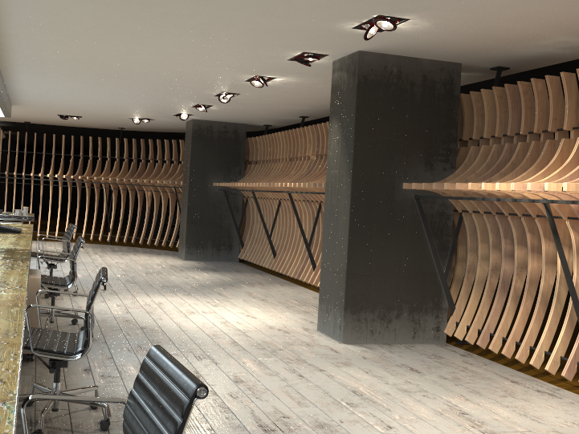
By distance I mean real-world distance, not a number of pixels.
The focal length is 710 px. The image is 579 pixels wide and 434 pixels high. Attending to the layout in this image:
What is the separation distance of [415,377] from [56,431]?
290 centimetres

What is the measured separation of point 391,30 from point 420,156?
1.69 m

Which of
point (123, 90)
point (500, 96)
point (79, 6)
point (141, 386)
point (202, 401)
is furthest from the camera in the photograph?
point (123, 90)

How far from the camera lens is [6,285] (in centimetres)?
398

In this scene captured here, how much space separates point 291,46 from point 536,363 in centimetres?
351

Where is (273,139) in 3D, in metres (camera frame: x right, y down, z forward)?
(-0.30, -1.45, 13.19)

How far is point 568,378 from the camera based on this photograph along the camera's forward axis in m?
5.62

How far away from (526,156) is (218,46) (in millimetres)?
3021

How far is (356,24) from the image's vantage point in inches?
226

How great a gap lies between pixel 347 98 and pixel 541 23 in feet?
6.62

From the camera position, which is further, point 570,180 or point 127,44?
point 127,44

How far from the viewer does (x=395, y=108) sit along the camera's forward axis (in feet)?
22.6

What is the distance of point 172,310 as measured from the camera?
7965 mm

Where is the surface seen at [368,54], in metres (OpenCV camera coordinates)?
(0.75, -1.54, 6.77)

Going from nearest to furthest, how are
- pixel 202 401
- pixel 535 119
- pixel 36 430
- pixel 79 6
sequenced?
1. pixel 36 430
2. pixel 202 401
3. pixel 79 6
4. pixel 535 119

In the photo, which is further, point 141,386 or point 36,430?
point 36,430

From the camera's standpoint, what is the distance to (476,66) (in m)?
7.23

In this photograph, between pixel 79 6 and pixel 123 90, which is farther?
pixel 123 90

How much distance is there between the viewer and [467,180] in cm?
674

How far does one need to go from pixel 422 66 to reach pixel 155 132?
1319 centimetres

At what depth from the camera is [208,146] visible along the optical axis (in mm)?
13941

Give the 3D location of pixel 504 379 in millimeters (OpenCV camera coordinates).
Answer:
(1709, 1290, 5847)

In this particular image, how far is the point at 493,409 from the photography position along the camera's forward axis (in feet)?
16.2
